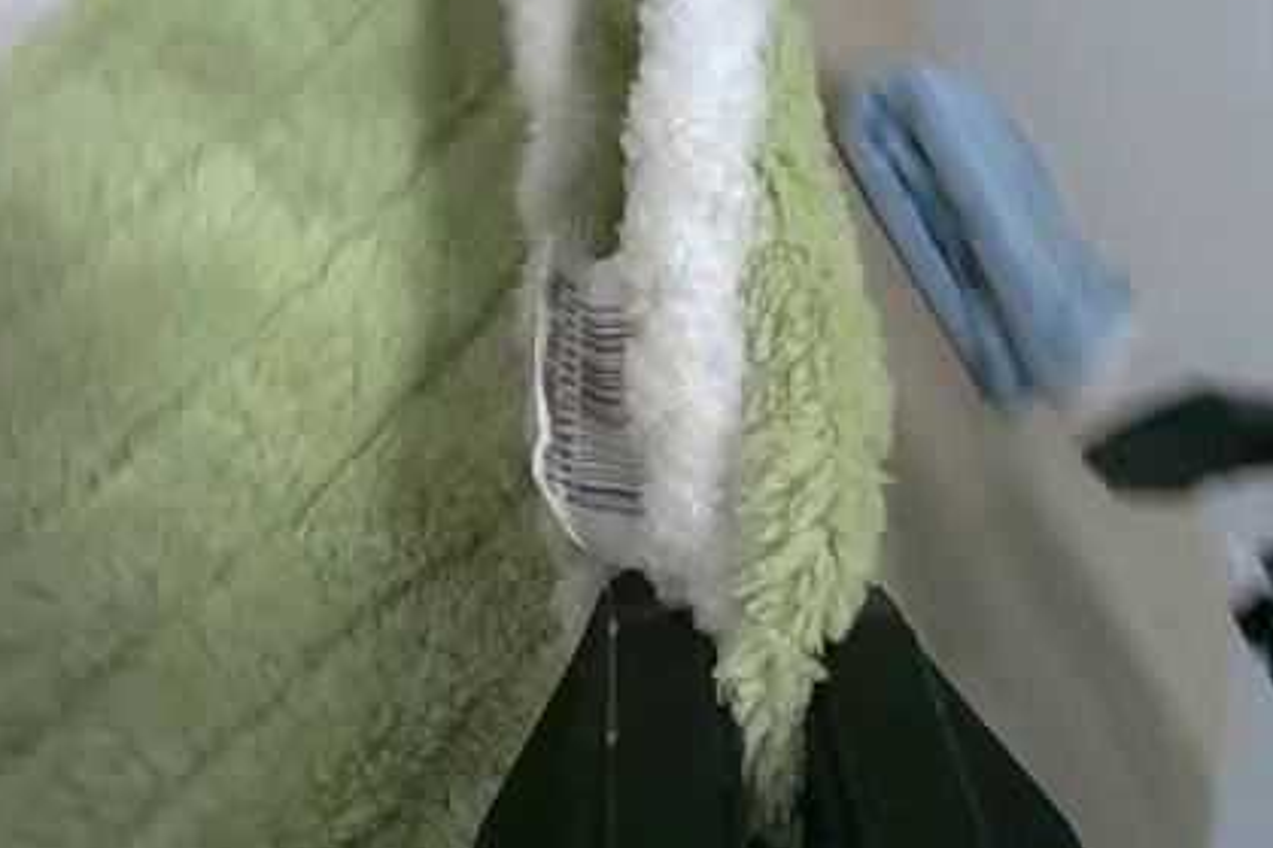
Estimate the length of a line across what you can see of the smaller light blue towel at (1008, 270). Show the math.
Physical size ~ 15.2 cm
Opposite edges: (878, 75), (1082, 381)
Apparent size = sqrt((1082 - 878)**2 + (381 - 75)**2) = 368 px
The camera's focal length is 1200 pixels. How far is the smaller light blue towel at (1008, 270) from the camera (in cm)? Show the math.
Distance = focal length * physical size / apparent size = 1200 * 15.2 / 368 = 49.6 cm
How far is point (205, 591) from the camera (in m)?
0.103
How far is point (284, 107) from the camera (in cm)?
12.0
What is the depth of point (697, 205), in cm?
8.1
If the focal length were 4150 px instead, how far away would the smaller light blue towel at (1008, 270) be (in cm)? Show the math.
Distance = focal length * physical size / apparent size = 4150 * 15.2 / 368 = 171.4 cm
